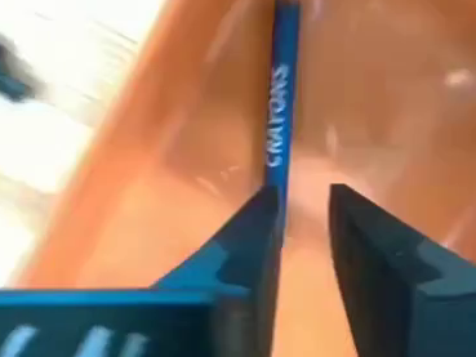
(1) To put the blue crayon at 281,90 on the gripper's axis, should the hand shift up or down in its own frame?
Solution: Up.
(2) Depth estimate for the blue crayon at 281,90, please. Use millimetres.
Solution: About 132 mm.
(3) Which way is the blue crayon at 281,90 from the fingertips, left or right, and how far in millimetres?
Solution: 7 mm left.
